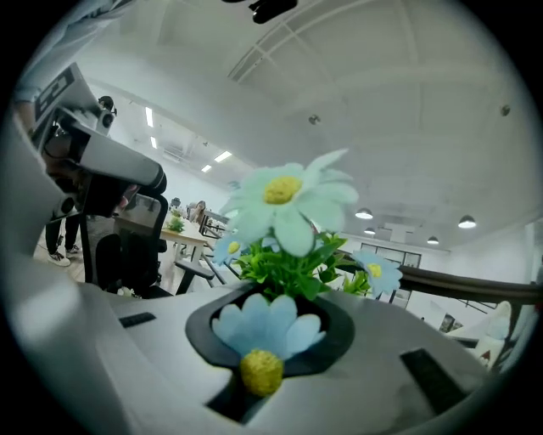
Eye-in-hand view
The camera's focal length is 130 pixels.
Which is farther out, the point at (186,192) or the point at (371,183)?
point at (186,192)
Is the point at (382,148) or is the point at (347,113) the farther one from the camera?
point at (382,148)
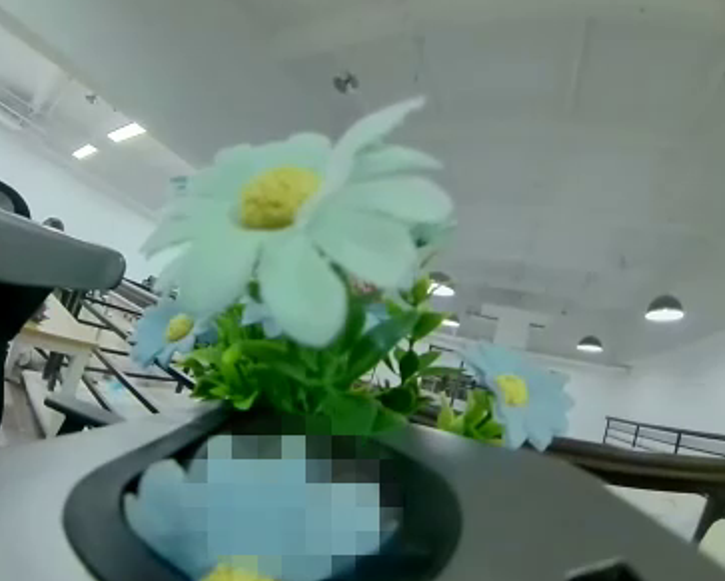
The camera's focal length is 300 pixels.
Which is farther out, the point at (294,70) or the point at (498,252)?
point at (498,252)
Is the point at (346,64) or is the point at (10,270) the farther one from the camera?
point at (346,64)
